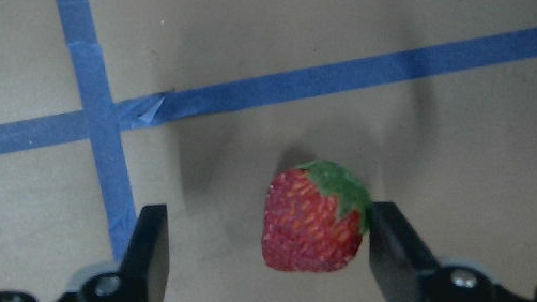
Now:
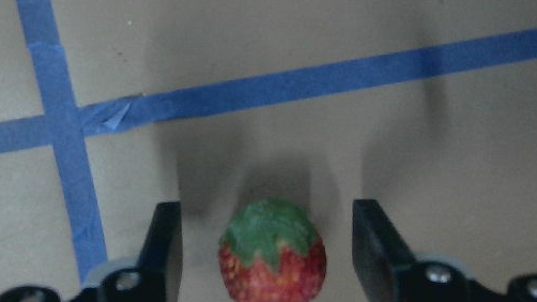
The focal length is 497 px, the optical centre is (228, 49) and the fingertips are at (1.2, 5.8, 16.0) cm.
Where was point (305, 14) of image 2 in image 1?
[328, 13]
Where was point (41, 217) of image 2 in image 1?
[79, 208]
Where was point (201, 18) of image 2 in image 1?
[229, 18]
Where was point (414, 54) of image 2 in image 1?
[431, 50]
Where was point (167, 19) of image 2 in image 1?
[197, 19]
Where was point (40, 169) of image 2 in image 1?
[78, 162]
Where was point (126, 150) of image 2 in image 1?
[159, 144]
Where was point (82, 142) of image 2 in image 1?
[118, 136]
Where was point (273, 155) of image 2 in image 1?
[296, 149]
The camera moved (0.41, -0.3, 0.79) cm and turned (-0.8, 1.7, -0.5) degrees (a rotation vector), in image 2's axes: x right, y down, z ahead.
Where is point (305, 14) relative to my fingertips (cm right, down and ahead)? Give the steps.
Match in image 1: (328, 13)
Lens distortion: small
Corrected for the turn = (328, 13) rotated by (0.8, -1.7, 0.5) degrees = (313, 7)
Disparity in x = 313 - 305 = 8 px, too small to triangulate
Depth ≈ 15.6 cm
Right of the camera = (x - centre x) * depth / focal length = (305 - 228) * 15.6 / 497 = 2.4 cm
Down from the camera = (y - centre y) * depth / focal length = (14 - 49) * 15.6 / 497 = -1.1 cm
Offset = (right, down, depth) - fingertips = (2.4, -1.1, 15.6) - (1.2, 5.8, 16.0) = (1.2, -6.9, -0.4) cm
If I closed now, would that point be between the fingertips? no
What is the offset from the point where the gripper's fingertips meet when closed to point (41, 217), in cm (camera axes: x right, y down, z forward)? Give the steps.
Match in image 1: (79, 208)
Lens distortion: small
Corrected for the turn = (79, 208) rotated by (0.8, -1.7, 0.5) degrees = (62, 200)
Disparity in x = 62 - 41 = 21 px
Pixels from centre = 62 - 228 = -166 px
Depth = (focal length * move right - pixels from centre * move ahead) / disparity = (497 * 0.41 - (-166) * 0.79) / 21 = (203.77 - (-131.14)) / 21 = 334.91 / 21 = 15.9 cm
Right of the camera = (x - centre x) * depth / focal length = (41 - 228) * 15.9 / 497 = -6.0 cm
Down from the camera = (y - centre y) * depth / focal length = (217 - 49) * 15.9 / 497 = 5.4 cm
Offset = (right, down, depth) - fingertips = (-6.0, 5.4, 15.9) - (1.2, 5.8, 16.0) = (-7.2, -0.4, -0.1) cm
If I closed now, would that point be between the fingertips? no
